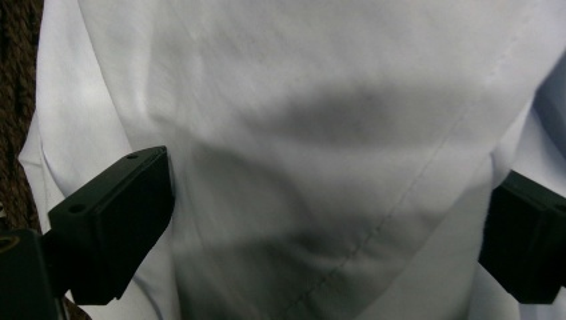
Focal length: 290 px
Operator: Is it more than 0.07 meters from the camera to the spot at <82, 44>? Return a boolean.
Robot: True
